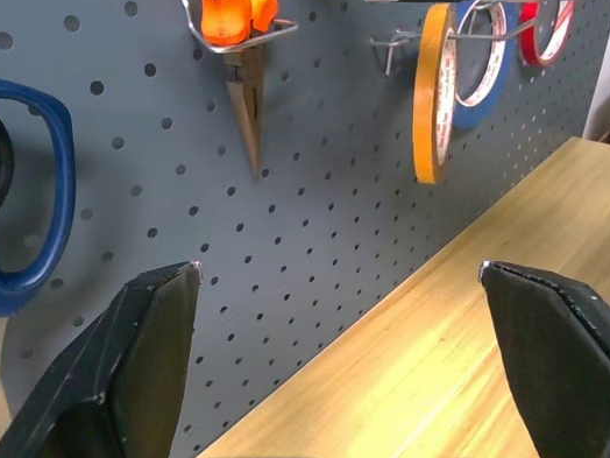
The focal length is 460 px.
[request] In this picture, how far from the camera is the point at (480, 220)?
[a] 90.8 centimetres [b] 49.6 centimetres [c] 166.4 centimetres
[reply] [b]
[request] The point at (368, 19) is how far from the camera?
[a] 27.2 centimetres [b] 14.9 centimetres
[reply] [a]
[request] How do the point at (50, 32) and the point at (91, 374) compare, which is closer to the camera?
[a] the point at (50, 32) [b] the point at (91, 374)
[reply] [b]
